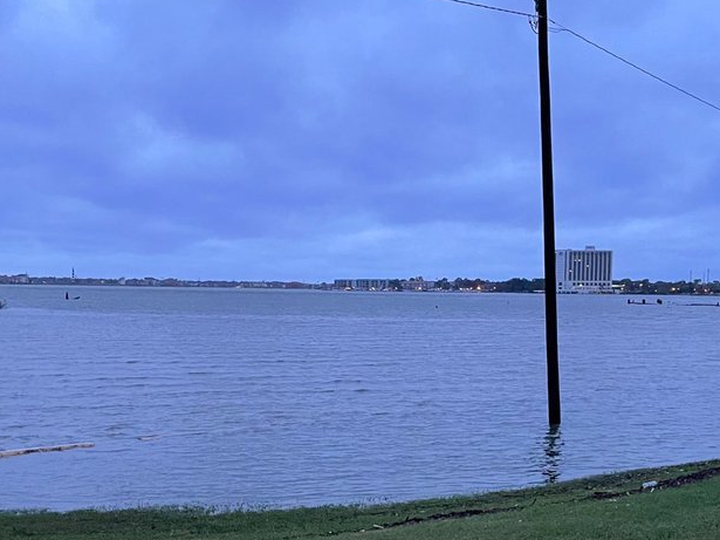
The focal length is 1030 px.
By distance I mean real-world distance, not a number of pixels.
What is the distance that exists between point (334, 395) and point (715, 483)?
819 inches

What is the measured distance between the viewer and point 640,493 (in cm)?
1241

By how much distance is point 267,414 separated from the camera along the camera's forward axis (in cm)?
2742

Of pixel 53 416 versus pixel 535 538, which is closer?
pixel 535 538

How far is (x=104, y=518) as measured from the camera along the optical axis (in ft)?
44.9

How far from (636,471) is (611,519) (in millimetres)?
7910

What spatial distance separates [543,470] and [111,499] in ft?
24.7

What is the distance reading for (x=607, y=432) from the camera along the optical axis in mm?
23305

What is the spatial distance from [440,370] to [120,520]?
32265 mm

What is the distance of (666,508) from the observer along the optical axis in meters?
10.0

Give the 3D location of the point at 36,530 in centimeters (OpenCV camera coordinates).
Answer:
(-414, 333, 1294)

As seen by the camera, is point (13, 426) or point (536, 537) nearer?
point (536, 537)

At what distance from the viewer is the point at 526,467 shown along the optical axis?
60.5 feet

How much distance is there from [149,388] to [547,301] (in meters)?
18.0

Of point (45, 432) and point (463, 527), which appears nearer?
point (463, 527)

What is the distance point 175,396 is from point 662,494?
2302 cm

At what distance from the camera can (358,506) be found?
46.4 feet

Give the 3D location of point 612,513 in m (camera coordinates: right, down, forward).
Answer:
(2.49, 2.39, 9.90)

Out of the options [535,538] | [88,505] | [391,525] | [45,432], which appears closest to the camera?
[535,538]

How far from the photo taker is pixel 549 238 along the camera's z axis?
21.2 m

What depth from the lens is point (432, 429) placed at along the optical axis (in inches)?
961

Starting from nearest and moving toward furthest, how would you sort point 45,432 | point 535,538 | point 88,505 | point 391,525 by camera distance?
point 535,538 → point 391,525 → point 88,505 → point 45,432

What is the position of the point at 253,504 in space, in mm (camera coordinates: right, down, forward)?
(-1580, 3479, 15005)
